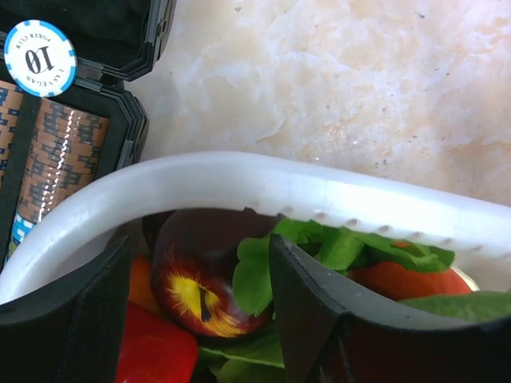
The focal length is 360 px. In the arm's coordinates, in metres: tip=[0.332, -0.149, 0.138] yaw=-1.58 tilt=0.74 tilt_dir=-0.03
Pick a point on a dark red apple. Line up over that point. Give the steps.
Dark red apple: at (203, 279)
Where the gripper would land: (202, 234)
Offset right in the picture ≈ 0.000 m
Offset up in the picture ≈ -0.020 m
Picture right, in the arm's axes = (cos(yaw), sin(yaw)) = (cos(-1.58), sin(-1.58)) = (-0.009, -1.000)
Picture up, in the arm's axes = (-sin(yaw), cos(yaw)) = (1.000, -0.009)
Move = offset right × picture right + offset up × picture up = 0.000 × (-0.009, -1.000) + (-0.020) × (1.000, -0.009) = (-0.020, 0.000) m
Goal = tip + move = (0.332, -0.149) + (-0.020, 0.000) = (0.312, -0.149) m
Distance to move = √((-0.020)² + 0.000²) = 0.02000 m
Lined up to begin with (within 0.02 m)? 0.02000 ≥ 0.02, so no
